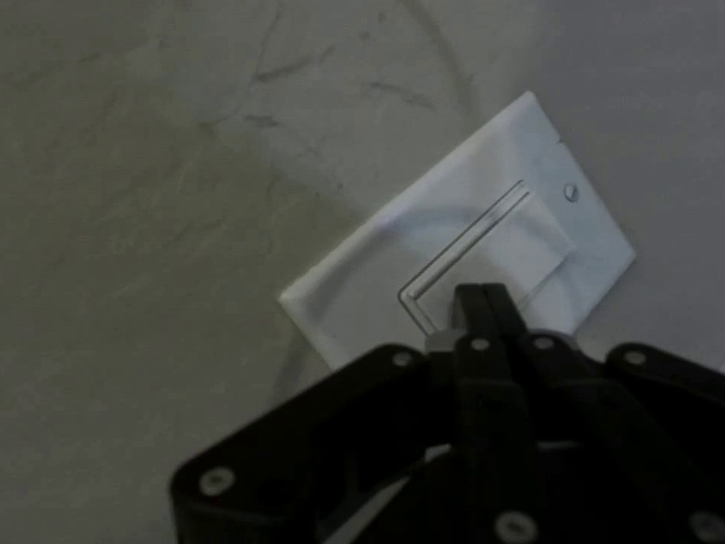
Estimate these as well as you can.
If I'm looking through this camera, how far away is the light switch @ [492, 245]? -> 19.2 centimetres
